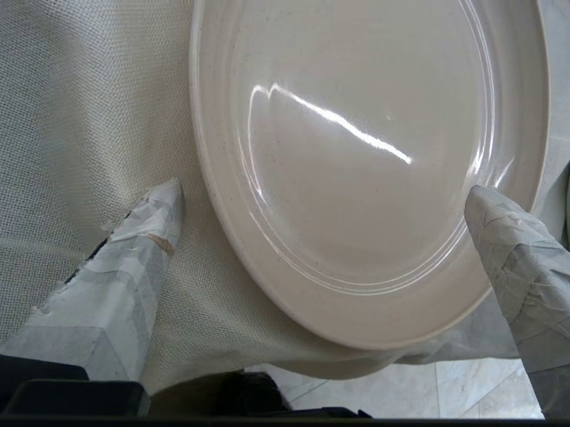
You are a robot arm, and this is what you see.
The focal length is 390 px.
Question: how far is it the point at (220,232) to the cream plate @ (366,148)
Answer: 7.4 centimeters

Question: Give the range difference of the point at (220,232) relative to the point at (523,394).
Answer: -114.8 centimeters

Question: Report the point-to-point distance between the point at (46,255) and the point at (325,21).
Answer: 12.5 centimeters

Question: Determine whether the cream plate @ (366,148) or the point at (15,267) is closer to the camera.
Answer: the point at (15,267)

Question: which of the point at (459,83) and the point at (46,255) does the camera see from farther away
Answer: the point at (459,83)

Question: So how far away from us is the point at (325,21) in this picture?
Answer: 14.3 centimeters

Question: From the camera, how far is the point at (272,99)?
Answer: 13.3 centimeters

